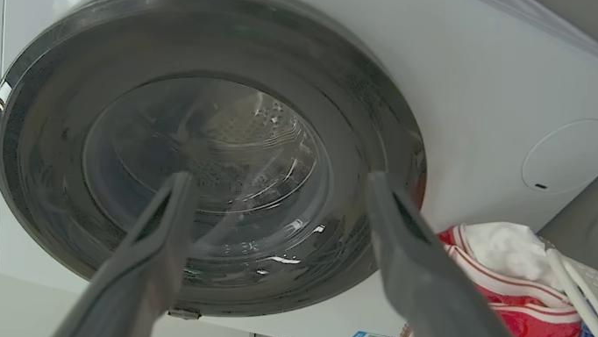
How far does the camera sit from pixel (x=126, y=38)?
36.6 cm
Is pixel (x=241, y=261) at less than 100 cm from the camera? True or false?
true
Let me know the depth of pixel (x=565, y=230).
62.0 cm
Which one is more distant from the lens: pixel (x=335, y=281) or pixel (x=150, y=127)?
pixel (x=335, y=281)
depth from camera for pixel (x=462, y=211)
58.1 cm
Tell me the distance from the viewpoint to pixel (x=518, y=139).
51.3 cm
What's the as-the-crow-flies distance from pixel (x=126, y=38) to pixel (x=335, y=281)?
41.1 cm
